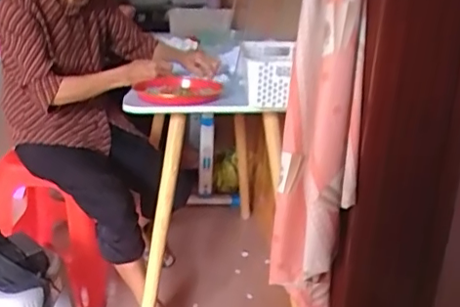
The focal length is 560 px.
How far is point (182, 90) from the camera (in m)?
1.344
